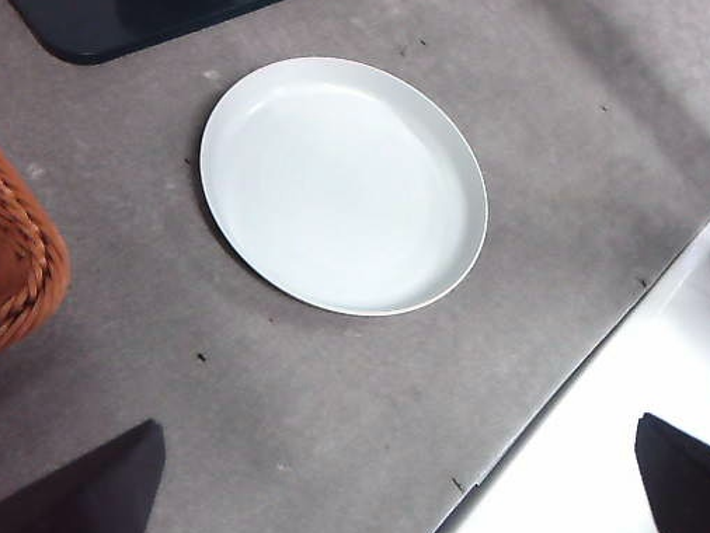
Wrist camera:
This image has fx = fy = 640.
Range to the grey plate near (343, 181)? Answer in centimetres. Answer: 41.6 cm
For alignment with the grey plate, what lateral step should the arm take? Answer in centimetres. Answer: left: 4.0 cm
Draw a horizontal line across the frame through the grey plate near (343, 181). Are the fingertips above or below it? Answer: below
